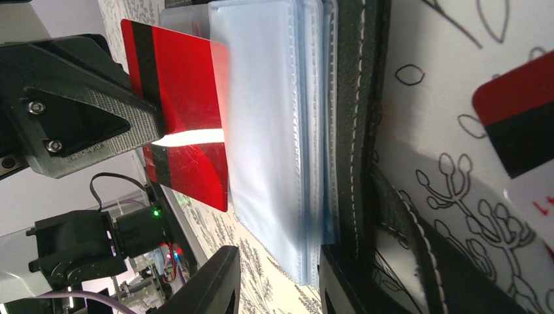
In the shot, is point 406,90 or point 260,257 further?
point 260,257

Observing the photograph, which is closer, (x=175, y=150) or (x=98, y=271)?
(x=175, y=150)

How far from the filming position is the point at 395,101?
6.2cm

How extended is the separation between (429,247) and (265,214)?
2.49 inches

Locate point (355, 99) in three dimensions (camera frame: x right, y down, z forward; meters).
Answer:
(0.019, -0.015, 0.068)

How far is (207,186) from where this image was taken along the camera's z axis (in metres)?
0.143

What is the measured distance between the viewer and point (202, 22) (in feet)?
0.382

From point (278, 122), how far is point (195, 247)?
291 mm

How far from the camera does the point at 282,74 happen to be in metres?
0.078

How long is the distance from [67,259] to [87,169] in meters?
0.378

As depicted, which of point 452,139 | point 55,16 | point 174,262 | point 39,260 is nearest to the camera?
point 452,139

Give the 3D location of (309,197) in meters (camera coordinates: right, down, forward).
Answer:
(0.010, 0.012, 0.090)

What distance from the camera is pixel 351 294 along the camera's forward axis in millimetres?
61

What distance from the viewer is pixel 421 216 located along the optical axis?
0.066 m

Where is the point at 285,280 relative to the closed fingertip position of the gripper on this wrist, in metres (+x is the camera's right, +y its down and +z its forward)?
(0.002, 0.028, 0.048)

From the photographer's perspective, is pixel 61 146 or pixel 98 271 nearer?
pixel 61 146

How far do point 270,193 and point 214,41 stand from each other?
57 millimetres

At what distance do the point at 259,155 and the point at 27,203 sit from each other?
71.3 centimetres

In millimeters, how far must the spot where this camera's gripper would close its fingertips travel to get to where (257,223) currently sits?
28

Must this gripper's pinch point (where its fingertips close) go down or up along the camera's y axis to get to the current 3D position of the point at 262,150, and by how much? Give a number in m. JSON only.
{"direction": "up", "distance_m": 0.037}

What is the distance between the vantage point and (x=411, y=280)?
74 millimetres

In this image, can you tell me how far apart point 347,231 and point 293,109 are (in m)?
0.040

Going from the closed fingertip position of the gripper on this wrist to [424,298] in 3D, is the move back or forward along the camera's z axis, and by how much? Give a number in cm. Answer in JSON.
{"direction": "back", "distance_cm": 2.4}

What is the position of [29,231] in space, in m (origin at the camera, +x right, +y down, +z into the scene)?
(-0.289, 0.083, 0.323)

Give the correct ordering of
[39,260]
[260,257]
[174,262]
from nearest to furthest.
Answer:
[260,257]
[39,260]
[174,262]

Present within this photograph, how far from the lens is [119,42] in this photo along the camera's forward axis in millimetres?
370

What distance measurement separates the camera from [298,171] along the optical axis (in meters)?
0.088
